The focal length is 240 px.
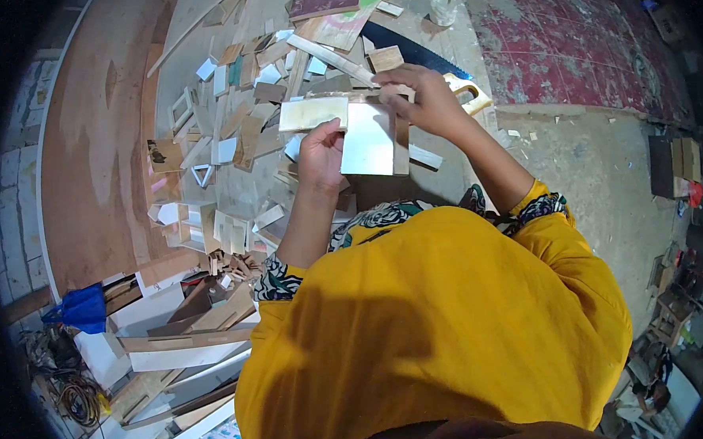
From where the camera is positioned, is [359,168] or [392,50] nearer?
[359,168]

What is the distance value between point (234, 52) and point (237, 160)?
34.1cm

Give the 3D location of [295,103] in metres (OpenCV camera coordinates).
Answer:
(-0.087, -0.174, 0.331)

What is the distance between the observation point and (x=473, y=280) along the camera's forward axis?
190 millimetres

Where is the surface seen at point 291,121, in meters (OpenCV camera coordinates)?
(-0.090, -0.145, 0.333)

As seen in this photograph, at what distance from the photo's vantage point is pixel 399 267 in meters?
0.236

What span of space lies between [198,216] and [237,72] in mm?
460

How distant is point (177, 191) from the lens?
70.3cm

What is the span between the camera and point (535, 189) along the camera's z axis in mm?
271

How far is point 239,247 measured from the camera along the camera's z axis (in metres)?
0.635

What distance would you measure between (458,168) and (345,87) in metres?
0.315

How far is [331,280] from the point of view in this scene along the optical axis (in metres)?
0.265

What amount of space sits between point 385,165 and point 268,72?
0.467 metres

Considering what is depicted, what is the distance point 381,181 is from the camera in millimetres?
554

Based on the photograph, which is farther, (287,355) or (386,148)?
(386,148)

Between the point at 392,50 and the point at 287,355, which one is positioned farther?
the point at 392,50

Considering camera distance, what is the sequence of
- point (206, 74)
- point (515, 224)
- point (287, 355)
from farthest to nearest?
1. point (206, 74)
2. point (515, 224)
3. point (287, 355)

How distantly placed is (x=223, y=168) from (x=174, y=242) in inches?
15.87

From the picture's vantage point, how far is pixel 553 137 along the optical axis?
95.3 centimetres

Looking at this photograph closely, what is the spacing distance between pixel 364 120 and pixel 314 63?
0.309 m

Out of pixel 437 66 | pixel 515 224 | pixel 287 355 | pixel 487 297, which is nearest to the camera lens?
pixel 487 297

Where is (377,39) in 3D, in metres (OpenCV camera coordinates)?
(0.055, -0.436, 0.467)

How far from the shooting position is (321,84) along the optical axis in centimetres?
52.2
